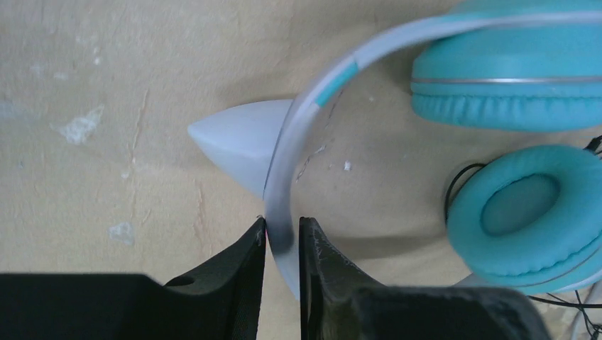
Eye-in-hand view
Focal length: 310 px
Prompt: Which direction, left or right from the camera's perspective, does the white plastic headband at (435, 27) travel if someone pushes it directly toward the white pointed ear at (235, 134)?
A: right B: left
Response: B: left

Prompt: Which half of the photo, right or left, would you crop off to get rid of the white plastic headband at (435, 27)?
A: right B: left
Response: A: right

